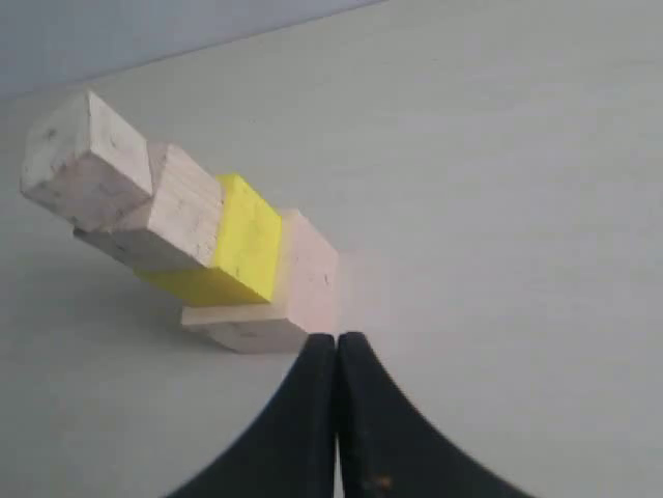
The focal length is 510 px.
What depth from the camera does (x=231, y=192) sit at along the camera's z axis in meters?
0.298

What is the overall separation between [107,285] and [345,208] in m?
0.254

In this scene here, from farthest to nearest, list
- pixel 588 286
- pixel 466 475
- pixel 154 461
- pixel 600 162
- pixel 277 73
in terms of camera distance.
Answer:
pixel 277 73
pixel 154 461
pixel 600 162
pixel 588 286
pixel 466 475

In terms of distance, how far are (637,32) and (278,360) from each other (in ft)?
1.229

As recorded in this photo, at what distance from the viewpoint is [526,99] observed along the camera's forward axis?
1.342 ft

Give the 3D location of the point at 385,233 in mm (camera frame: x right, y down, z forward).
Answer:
(45, 5, 405)

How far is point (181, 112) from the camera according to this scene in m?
0.582

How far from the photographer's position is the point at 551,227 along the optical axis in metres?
0.355

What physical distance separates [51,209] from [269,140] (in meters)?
0.291

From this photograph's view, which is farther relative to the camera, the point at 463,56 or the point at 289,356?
the point at 463,56

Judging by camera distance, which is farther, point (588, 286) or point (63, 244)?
point (63, 244)

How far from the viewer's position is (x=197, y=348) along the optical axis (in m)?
0.430

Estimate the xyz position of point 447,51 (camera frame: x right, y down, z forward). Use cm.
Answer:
(10.6, -16.0, 46.5)

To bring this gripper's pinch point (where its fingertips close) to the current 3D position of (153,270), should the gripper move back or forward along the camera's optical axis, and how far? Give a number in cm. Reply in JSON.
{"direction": "forward", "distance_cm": 16.8}

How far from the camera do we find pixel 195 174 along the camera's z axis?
0.274 m

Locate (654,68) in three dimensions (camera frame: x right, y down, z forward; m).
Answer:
(0.238, -0.117, 0.378)

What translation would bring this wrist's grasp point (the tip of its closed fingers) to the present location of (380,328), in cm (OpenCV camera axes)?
(3.6, 3.9, 25.2)

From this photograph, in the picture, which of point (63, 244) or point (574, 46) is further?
point (63, 244)

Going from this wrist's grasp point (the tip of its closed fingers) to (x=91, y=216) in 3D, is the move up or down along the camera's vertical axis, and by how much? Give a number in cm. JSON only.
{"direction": "up", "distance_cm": 3.9}

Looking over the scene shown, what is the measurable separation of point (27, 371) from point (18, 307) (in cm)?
8.1

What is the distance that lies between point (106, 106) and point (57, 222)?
40.2 cm

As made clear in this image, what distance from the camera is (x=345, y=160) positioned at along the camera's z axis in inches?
17.92

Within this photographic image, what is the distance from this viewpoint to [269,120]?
20.39 inches

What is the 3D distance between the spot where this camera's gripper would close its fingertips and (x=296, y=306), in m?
0.211

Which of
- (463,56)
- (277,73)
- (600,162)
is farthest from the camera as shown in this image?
(277,73)

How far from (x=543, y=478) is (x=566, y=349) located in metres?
0.076

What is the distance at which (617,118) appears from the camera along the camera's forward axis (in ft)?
1.221
